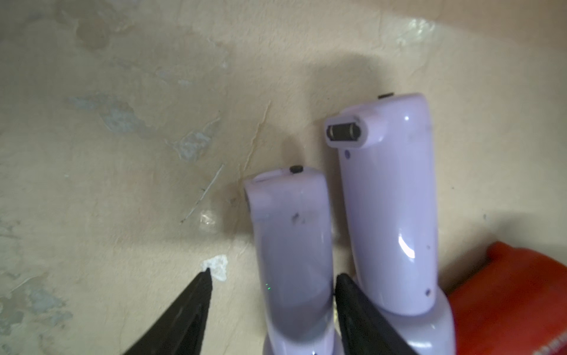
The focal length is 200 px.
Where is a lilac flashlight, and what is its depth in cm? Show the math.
Position in the image: (291, 221)
Opposite edges: (258, 268), (332, 258)
Apparent span = √((332 − 258)² + (268 − 258)²) = 75 px
Actual span ≈ 3.1 cm
Depth = focal length × actual span / apparent span = 200 × 3.1 / 75 = 8.3 cm
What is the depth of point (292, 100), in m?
0.098
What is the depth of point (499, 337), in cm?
9.6
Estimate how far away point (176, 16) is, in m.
0.088
